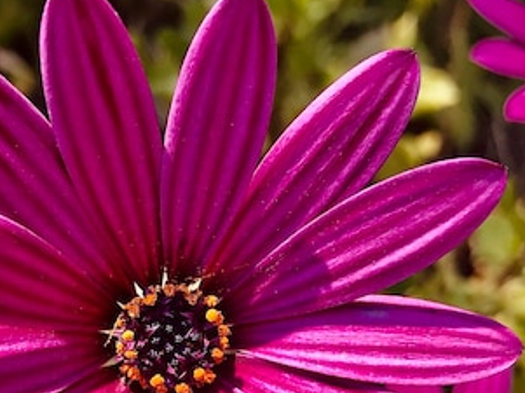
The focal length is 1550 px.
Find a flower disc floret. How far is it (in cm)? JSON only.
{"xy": [170, 339], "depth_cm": 14.4}
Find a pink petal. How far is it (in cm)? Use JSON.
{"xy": [103, 124], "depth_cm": 13.3}
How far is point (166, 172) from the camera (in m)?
0.14
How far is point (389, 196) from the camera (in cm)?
13.2
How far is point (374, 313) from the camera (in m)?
0.13
